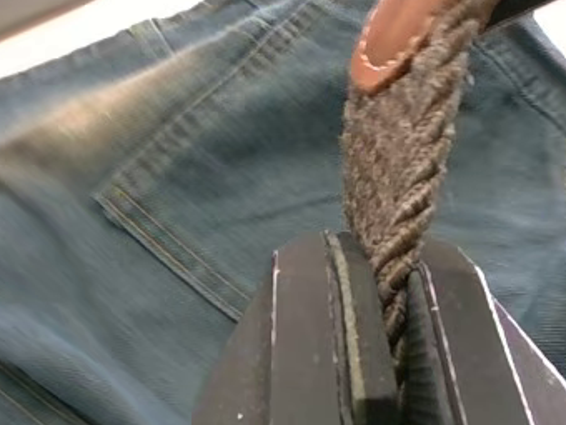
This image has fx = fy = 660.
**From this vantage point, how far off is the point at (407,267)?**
I'd say 7.2 cm.

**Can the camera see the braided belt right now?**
yes

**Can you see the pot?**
no

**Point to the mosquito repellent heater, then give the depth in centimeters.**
I can't find the mosquito repellent heater in this picture.

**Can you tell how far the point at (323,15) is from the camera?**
28.3 cm from the camera.

